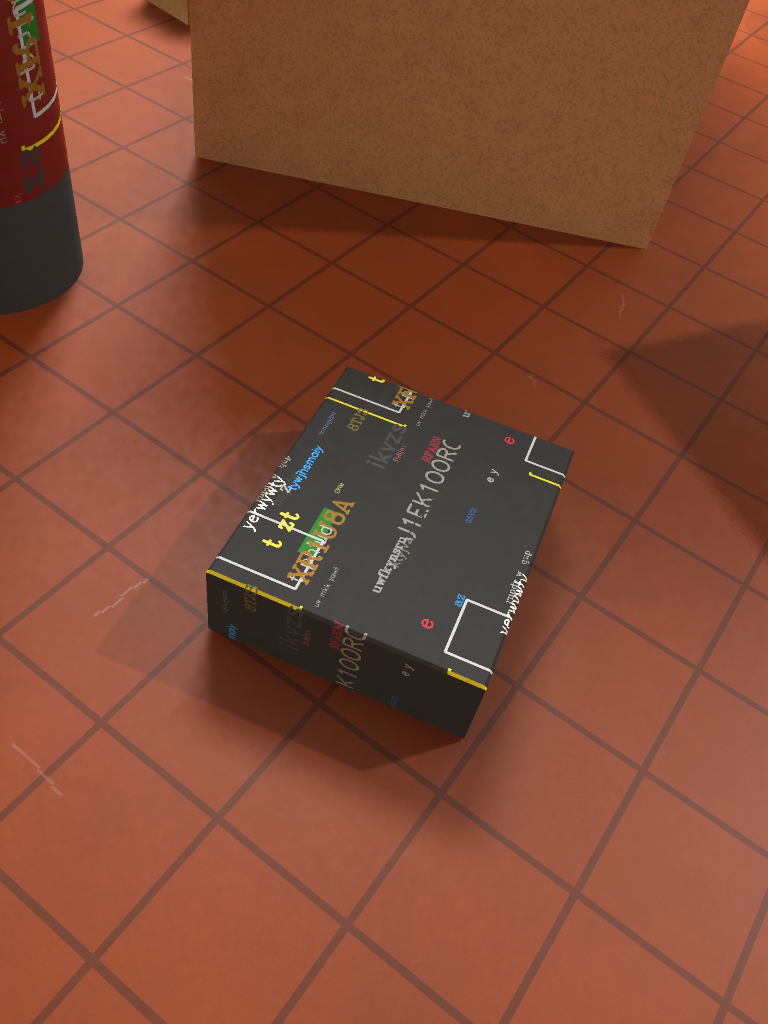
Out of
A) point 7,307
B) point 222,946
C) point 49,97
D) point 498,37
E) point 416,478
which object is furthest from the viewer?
point 498,37

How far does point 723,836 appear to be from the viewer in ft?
0.721

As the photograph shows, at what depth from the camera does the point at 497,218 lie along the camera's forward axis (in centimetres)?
38.4

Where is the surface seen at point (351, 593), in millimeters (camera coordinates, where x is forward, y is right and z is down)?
(218, -8, 20)

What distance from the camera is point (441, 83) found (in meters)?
0.345

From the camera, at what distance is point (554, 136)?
35.4 cm

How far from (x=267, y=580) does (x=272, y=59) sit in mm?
235

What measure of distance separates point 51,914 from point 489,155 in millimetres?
312

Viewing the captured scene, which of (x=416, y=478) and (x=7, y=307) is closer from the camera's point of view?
(x=416, y=478)

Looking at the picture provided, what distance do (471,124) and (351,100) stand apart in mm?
49

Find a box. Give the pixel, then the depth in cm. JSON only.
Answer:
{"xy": [391, 548], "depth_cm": 22.8}

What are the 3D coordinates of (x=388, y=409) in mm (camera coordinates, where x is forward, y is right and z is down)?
(261, 1, -30)

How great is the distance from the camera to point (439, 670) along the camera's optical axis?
8.20 inches

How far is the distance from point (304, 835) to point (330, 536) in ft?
0.238

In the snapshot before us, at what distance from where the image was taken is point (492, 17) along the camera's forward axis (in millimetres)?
324

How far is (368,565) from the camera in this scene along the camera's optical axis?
0.224 m

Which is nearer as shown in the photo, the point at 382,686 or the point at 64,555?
the point at 382,686

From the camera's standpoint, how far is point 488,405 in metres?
0.308
